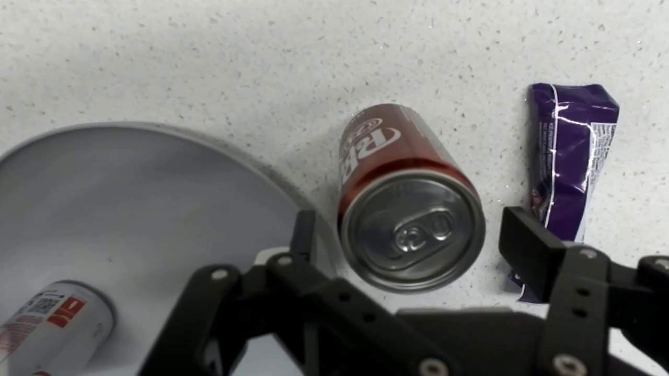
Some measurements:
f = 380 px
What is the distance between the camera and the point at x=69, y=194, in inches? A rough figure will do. 10 inches
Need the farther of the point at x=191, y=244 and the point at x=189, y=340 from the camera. The point at x=191, y=244
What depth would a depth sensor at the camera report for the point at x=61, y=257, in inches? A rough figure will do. 11 inches
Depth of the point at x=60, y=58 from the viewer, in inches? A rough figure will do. 9 inches
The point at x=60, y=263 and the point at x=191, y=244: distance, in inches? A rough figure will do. 4 inches
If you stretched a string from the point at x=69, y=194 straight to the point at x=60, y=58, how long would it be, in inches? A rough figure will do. 3 inches
